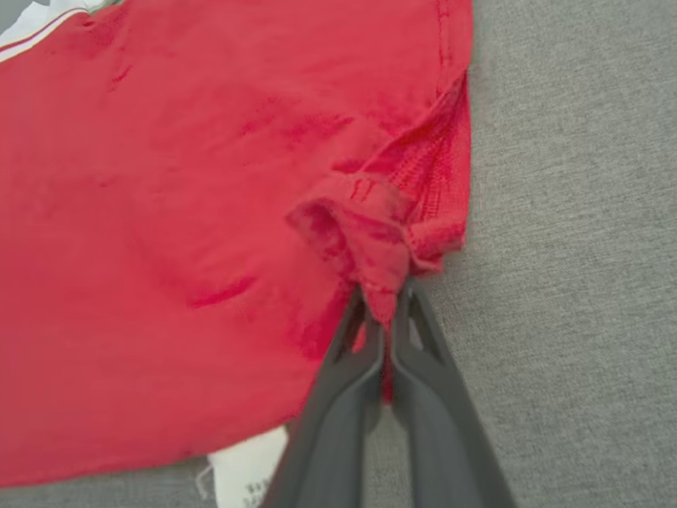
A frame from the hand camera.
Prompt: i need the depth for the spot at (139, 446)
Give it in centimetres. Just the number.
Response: 18.0

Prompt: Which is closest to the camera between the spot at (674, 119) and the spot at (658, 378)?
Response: spot at (658, 378)

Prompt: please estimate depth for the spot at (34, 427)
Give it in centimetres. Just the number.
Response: 19.9

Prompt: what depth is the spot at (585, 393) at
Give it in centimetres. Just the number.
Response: 15.1

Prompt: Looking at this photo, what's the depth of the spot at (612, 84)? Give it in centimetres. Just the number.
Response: 19.1

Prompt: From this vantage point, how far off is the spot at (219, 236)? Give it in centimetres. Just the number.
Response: 21.0

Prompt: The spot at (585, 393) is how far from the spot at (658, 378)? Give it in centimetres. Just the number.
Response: 2.3

